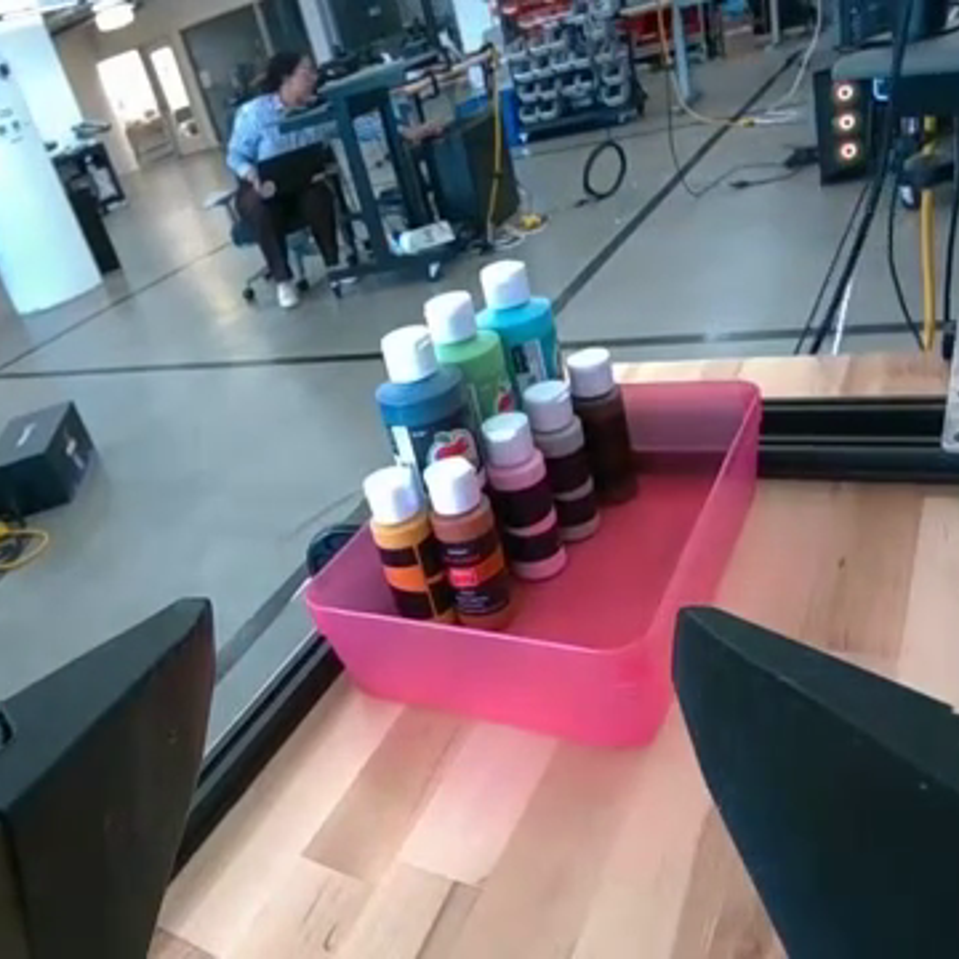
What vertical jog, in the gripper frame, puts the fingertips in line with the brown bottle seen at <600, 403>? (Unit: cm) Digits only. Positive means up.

-7.6

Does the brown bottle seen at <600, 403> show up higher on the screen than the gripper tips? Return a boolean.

true

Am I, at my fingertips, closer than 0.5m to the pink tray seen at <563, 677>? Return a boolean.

true

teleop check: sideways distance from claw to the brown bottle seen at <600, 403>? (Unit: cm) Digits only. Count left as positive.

-13.0

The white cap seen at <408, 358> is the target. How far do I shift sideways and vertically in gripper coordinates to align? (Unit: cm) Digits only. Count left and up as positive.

[-1.1, -3.8]

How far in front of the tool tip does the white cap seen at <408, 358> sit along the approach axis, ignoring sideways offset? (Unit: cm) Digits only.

36.3

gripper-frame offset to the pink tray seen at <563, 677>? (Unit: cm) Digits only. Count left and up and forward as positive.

[-7.5, -15.2, 23.0]

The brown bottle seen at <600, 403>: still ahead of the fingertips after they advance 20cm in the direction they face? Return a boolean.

true

